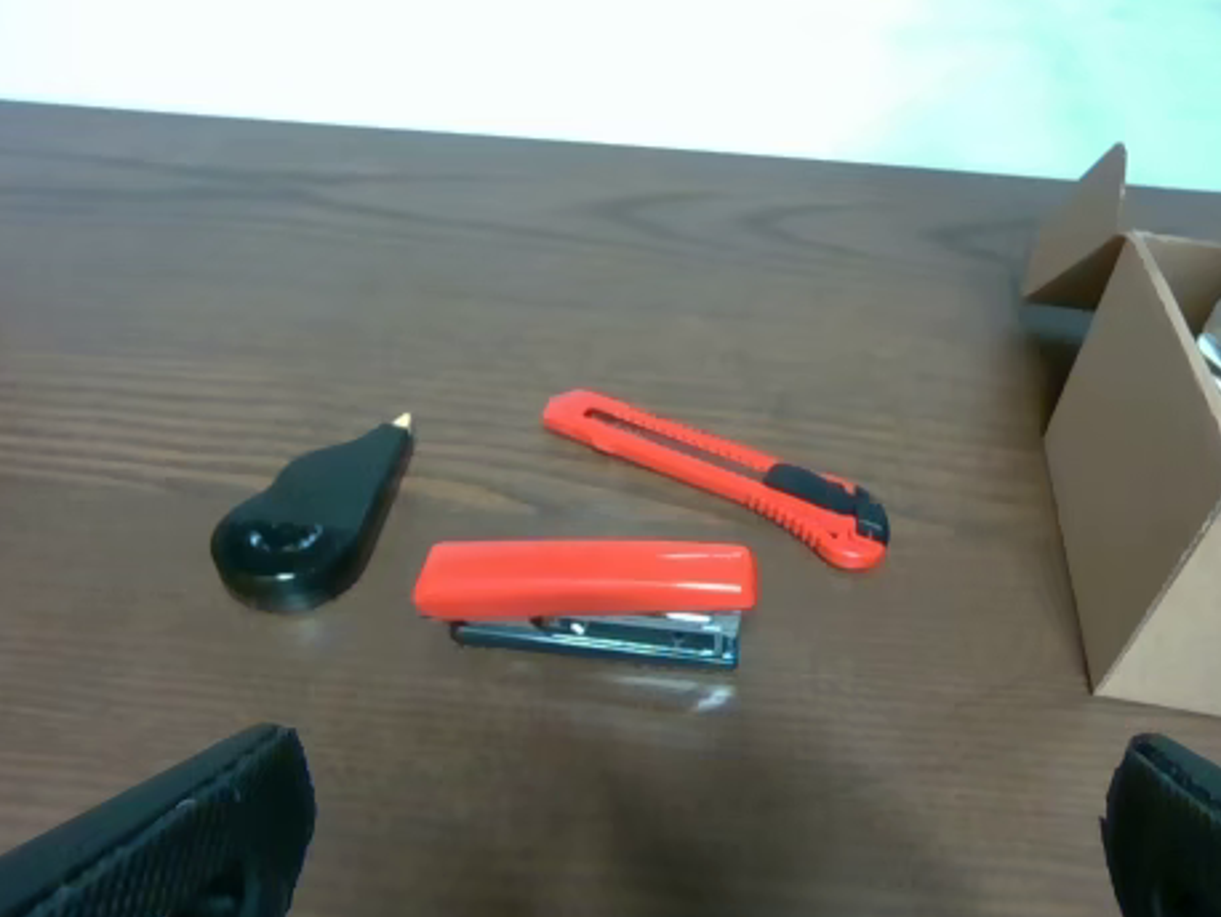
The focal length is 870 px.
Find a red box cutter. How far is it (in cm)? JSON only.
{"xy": [819, 507], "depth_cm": 32.0}
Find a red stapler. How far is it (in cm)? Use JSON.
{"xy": [625, 601], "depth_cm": 25.5}
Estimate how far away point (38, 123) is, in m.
0.54
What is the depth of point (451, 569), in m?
0.26
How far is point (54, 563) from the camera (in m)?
0.29
